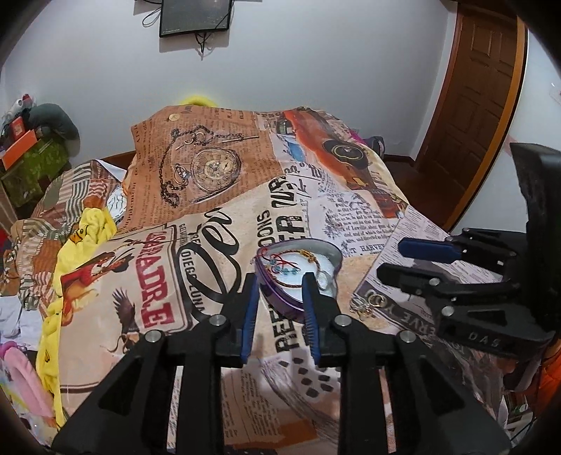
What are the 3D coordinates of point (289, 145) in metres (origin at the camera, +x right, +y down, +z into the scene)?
(0.025, -0.239, 0.610)

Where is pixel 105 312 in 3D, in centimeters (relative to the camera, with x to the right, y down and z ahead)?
(-21.4, 10.6, 18.1)

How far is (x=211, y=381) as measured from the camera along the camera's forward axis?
0.05m

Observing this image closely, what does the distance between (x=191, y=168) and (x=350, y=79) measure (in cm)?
140.2

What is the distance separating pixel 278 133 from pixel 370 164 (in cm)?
33.0

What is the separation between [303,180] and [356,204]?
0.12m

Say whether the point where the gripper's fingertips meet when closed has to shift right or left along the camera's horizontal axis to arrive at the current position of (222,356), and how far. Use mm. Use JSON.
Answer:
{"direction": "left", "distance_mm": 20}

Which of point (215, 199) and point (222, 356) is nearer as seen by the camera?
point (222, 356)

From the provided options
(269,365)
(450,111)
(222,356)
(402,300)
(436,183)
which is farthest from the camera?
(436,183)

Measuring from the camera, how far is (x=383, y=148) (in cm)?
146.7

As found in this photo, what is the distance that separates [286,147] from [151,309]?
498 mm

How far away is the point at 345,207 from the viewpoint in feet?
1.17

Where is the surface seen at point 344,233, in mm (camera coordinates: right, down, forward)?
(95, 12, 314)

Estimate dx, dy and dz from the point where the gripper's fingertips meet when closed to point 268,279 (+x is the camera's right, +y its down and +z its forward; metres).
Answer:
(-0.013, 0.021, 0.087)

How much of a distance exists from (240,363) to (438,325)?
3.89 inches

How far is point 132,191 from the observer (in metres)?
0.46

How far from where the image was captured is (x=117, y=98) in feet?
2.84

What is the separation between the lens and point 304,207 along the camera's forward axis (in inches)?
13.13

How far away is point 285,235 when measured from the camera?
11.61 inches

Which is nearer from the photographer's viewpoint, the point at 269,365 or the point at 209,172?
the point at 269,365

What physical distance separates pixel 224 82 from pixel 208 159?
3.022 ft

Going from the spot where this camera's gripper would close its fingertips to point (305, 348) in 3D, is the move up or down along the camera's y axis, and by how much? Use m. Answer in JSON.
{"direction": "down", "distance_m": 0.083}

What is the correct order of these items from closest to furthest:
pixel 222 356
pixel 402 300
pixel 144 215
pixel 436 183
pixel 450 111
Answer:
pixel 222 356, pixel 402 300, pixel 144 215, pixel 450 111, pixel 436 183

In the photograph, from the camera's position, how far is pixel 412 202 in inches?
59.01

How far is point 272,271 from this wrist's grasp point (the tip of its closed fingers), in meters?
0.10

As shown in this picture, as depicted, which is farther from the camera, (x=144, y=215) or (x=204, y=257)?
(x=144, y=215)

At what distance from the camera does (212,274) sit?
0.26 metres
